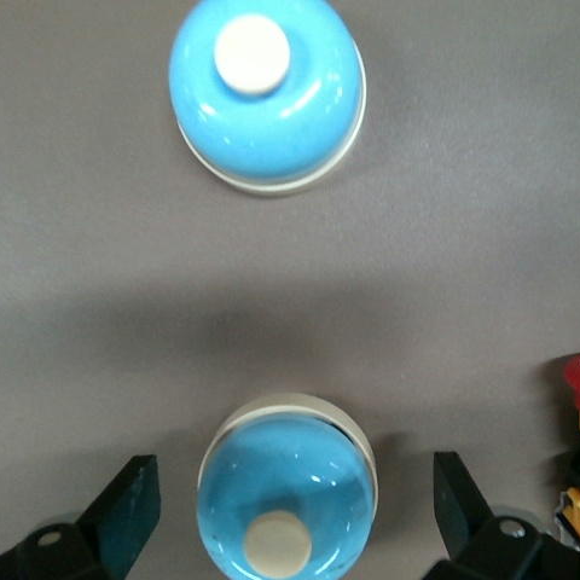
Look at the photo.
Operator: The light blue dome-shaped bell at pixel (x=288, y=494), the round shiny blue bell at pixel (x=268, y=87): which is nearer to the fingertips?
Robot: the light blue dome-shaped bell
